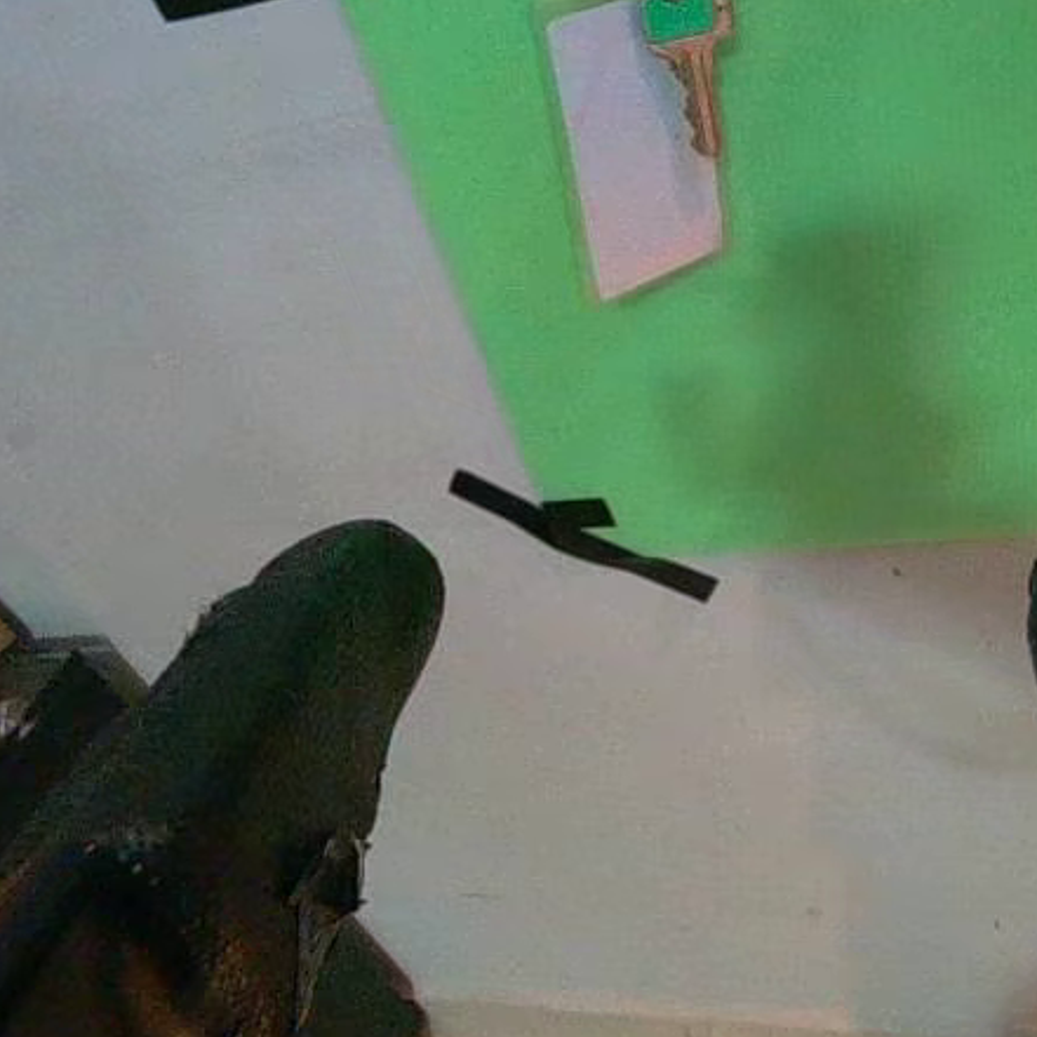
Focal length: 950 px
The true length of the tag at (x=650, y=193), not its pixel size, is 7.5cm.
